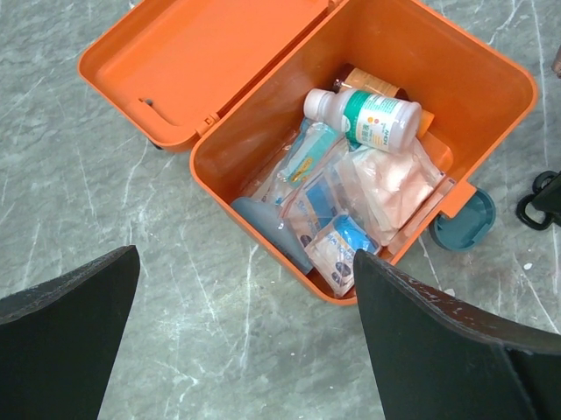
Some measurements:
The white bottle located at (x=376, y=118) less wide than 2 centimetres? no
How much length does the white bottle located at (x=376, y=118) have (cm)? 10.2 centimetres
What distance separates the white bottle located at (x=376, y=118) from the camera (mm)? 312 millimetres
